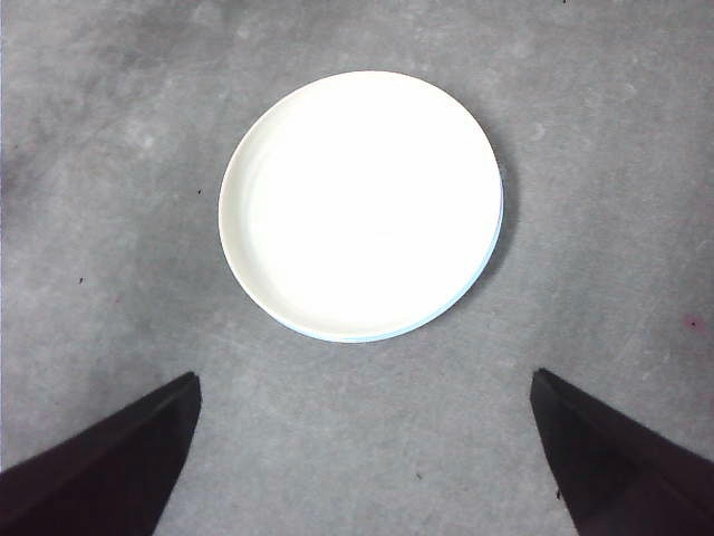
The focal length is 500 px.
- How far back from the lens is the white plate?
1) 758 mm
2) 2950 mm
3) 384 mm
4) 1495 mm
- 3
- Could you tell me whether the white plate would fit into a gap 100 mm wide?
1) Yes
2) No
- 2
